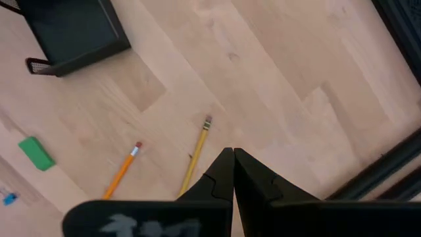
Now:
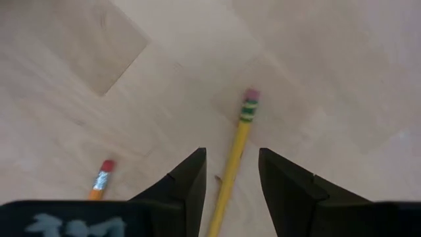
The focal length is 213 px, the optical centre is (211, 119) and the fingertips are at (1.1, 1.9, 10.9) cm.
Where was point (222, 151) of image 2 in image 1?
[193, 142]
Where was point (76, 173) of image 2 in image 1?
[121, 147]
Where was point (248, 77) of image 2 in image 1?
[207, 110]
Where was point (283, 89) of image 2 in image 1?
[223, 117]
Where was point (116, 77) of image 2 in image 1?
[149, 105]
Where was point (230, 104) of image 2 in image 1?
[198, 121]
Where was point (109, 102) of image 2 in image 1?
[144, 115]
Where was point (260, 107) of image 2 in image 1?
[212, 124]
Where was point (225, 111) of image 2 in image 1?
[196, 124]
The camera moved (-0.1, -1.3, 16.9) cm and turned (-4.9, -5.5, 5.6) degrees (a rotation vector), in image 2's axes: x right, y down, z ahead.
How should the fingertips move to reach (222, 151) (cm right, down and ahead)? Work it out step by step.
Match in image 1: (193, 142)
Lens distortion: small
Without the rotation = (193, 142) rotated by (4.9, 5.5, -5.6) degrees = (215, 124)
Parallax in y = 124 − 151 = -27 px
Pixels from centre = 124 − 119 = 5 px
Depth = (focal length × move down − pixels from centre × move ahead) ÷ parallax = (213 × (-1.3) − 5 × 16.9) ÷ (-27) = (-276.9 − 84.5) ÷ (-27) = -361.4 ÷ (-27) = 13.4 cm
Right of the camera = (x − centre x) × depth ÷ focal length = (222 − 211) × 13.4 ÷ 213 = 0.7 cm
Down from the camera = (y − centre y) × depth ÷ focal length = (151 − 119) × 13.4 ÷ 213 = 2.0 cm
Offset = (right, down, depth) − fingertips = (0.7, 2.0, 13.4) − (1.1, 1.9, 10.9) = (-0.4, 0.1, 2.5) cm
Between the fingers? no
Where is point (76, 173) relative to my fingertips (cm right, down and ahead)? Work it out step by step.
Match in image 1: (121, 147)
Lens distortion: small
Without the rotation = (121, 147) rotated by (4.9, 5.5, -5.6) degrees = (147, 135)
Parallax in x = 147 − 76 = 71 px
Pixels from centre = 147 − 211 = -64 px
Depth = (focal length × move right − pixels from centre × move ahead) ÷ parallax = (213 × (-0.1) − (-64) × 16.9) ÷ 71 = (-21.3 − (-1081.6)) ÷ 71 = 1060.3 ÷ 71 = 14.9 cm
Right of the camera = (x − centre x) × depth ÷ focal length = (76 − 211) × 14.9 ÷ 213 = -9.4 cm
Down from the camera = (y − centre y) × depth ÷ focal length = (173 − 119) × 14.9 ÷ 213 = 3.8 cm
Offset = (right, down, depth) − fingertips = (-9.4, 3.8, 14.9) − (1.1, 1.9, 10.9) = (-10.5, 1.9, 4.0) cm
Between the fingers? no
